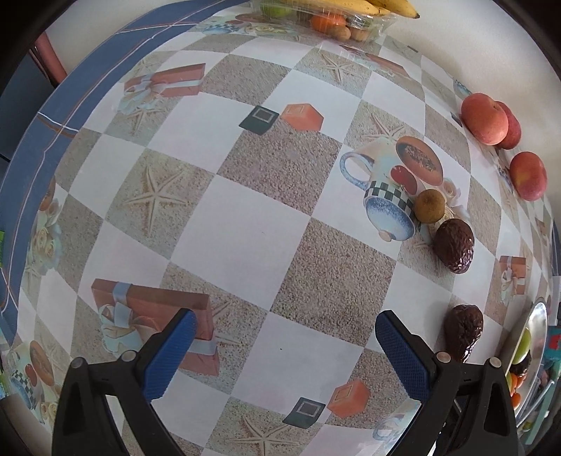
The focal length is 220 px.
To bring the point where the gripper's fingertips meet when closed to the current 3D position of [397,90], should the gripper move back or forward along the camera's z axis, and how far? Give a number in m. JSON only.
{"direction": "forward", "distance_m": 0.021}

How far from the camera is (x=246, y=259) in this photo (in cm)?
11.9

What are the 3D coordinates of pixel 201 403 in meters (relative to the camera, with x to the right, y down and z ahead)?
(-0.052, 0.098, 0.101)

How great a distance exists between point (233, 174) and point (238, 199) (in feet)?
0.055

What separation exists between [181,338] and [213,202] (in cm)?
7.8

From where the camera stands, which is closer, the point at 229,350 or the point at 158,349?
the point at 158,349

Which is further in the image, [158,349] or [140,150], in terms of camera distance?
[140,150]

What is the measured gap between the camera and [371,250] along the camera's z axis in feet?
0.419

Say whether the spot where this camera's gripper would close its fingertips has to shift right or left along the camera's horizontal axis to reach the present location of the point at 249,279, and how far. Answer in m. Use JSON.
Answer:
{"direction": "left", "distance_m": 0.019}

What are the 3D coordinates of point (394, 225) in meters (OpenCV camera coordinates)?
(0.075, -0.014, 0.132)

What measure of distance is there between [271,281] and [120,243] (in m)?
0.102

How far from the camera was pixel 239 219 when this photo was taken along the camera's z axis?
0.399ft

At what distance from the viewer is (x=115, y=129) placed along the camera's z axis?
0.393ft

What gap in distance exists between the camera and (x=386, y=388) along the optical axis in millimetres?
115

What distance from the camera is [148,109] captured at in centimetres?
12.4

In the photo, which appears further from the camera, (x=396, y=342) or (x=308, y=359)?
(x=308, y=359)

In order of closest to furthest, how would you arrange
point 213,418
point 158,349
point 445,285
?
point 158,349
point 213,418
point 445,285

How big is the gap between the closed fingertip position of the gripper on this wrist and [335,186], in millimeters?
80

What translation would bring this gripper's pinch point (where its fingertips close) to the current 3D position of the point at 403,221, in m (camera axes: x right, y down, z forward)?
(0.084, -0.052, 0.003)

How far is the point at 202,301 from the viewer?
112 millimetres

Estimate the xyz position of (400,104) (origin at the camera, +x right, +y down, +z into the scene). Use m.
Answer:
(0.109, -0.133, 0.147)

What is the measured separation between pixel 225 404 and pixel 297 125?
18.8 centimetres

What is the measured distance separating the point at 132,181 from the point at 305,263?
0.424 ft

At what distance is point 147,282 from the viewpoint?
0.109m

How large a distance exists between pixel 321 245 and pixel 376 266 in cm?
3.9

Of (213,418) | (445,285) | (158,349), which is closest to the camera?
(158,349)

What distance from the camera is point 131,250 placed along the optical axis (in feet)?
0.363
